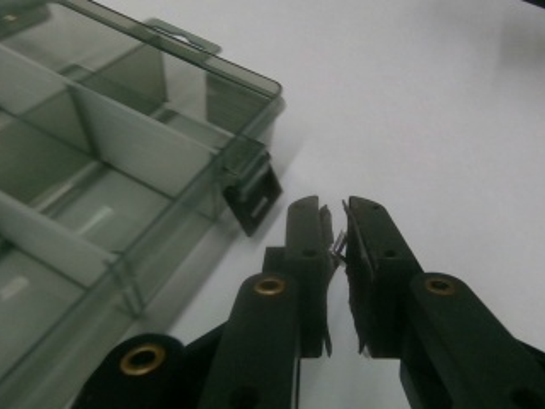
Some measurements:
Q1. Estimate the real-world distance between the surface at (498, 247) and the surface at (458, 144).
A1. Measured point to point, the surface at (498, 247) and the surface at (458, 144) are 73 mm apart.

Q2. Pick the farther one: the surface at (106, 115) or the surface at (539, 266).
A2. Of the surface at (106, 115) and the surface at (539, 266), the more remote from the camera is the surface at (539, 266).

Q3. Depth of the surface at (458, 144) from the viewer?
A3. In this image, the depth of the surface at (458, 144) is roughly 215 mm.

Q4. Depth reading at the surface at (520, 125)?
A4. The surface at (520, 125) has a depth from the camera of 235 mm.

